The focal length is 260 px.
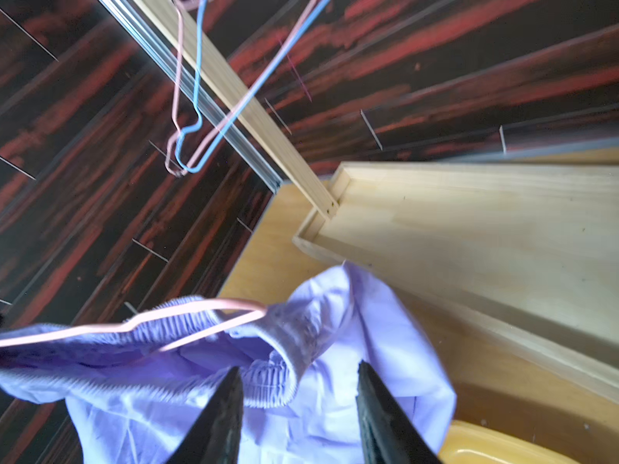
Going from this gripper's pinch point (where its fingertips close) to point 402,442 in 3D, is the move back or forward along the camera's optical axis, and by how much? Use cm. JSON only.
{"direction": "back", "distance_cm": 3.3}

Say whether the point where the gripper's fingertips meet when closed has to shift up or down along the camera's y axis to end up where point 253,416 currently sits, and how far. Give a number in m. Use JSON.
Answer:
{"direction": "down", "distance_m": 0.109}

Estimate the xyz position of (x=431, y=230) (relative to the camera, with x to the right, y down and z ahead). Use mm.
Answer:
(216, -3, 480)

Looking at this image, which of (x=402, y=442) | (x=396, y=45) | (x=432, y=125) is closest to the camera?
(x=402, y=442)

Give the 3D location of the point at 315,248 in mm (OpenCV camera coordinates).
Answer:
(12, 33, 562)

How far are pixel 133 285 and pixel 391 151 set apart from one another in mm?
750

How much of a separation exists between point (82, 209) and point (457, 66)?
824mm

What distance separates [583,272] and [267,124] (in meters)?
0.502

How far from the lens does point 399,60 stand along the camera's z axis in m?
0.453

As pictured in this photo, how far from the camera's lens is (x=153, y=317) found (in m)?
0.179

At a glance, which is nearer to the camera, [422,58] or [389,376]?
[389,376]

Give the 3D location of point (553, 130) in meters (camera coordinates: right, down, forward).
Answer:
(0.392, -0.153, 0.445)

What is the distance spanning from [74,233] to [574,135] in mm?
1004

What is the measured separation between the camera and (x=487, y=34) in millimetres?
375

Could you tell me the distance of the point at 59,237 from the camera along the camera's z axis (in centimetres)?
56.7

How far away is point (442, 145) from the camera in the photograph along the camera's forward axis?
55.6 centimetres

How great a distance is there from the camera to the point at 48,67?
53.7 cm

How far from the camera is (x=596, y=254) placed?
1.102 ft

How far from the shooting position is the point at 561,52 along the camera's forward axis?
1.182 feet

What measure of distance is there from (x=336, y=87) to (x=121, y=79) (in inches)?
21.75

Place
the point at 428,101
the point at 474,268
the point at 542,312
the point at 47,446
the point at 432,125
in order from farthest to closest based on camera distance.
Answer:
the point at 47,446
the point at 432,125
the point at 428,101
the point at 474,268
the point at 542,312

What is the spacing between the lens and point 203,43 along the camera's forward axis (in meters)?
0.399

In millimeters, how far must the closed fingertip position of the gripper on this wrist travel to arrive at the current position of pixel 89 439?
326

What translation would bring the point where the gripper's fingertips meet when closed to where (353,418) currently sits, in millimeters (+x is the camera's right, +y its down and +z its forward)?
(42, 99, 130)

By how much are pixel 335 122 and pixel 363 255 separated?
0.306 meters

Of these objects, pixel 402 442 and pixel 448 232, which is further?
pixel 448 232
